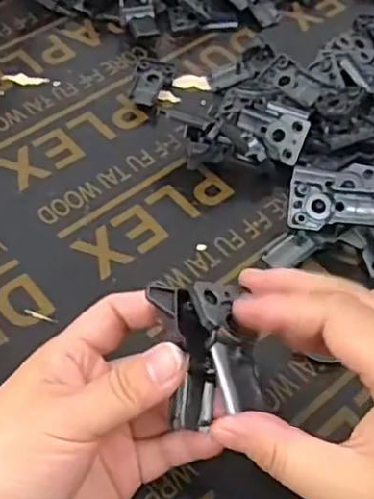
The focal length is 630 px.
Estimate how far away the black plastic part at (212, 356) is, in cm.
27.5
